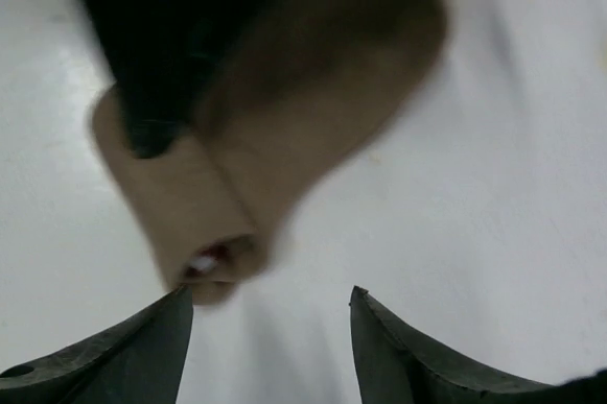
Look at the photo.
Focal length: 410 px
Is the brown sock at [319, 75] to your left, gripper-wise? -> No
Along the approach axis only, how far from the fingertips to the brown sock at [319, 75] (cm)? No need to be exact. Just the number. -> 11
